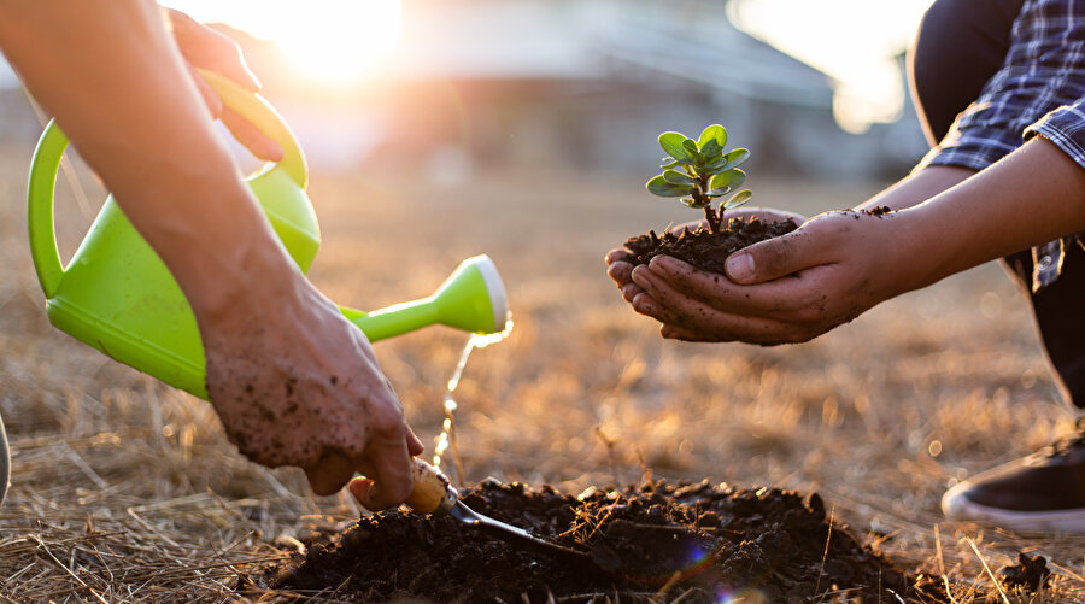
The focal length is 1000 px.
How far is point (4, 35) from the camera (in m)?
0.477
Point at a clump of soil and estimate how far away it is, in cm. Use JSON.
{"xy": [704, 242], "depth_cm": 66.7}
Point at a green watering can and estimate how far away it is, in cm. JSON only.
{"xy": [153, 300], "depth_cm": 61.9}
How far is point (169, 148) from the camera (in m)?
0.483
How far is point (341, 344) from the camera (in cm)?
52.6
